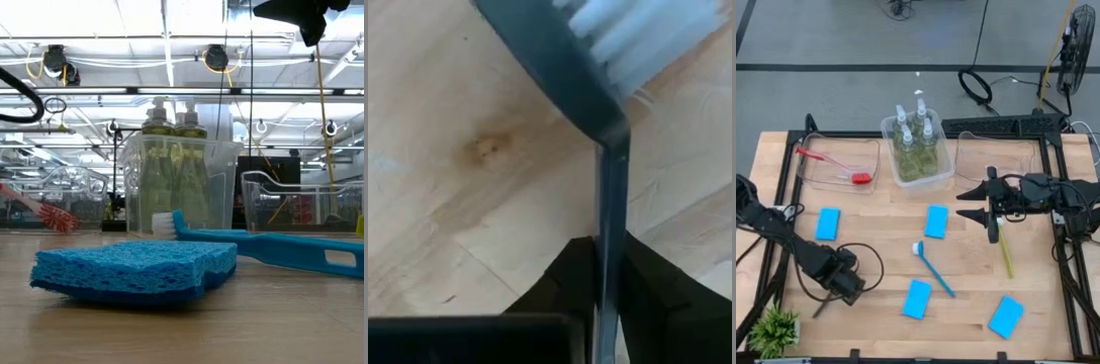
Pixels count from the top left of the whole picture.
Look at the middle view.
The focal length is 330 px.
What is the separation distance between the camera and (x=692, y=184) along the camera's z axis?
0.095 metres

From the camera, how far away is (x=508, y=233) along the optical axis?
0.109m

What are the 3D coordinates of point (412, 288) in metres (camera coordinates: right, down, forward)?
(-0.052, 0.040, 0.125)

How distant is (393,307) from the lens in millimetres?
132

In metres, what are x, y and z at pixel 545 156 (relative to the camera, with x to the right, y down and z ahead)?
(-0.001, -0.007, 0.093)

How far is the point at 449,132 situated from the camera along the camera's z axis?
3.62 inches

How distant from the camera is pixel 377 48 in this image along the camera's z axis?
82 millimetres

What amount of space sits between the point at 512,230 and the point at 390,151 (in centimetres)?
4.3

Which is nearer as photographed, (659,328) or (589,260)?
(659,328)

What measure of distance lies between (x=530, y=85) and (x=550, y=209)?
0.129 feet

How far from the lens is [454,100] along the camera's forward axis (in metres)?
0.087

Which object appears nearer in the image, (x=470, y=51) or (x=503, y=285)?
(x=470, y=51)

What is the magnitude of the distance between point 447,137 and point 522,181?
2.4cm

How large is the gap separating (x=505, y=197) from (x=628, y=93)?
0.156 feet

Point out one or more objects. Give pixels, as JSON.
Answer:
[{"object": "dark grey brush", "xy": [585, 70]}]

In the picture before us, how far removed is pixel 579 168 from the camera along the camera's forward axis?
9.4cm

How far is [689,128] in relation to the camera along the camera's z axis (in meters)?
0.086

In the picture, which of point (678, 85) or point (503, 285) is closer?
point (678, 85)
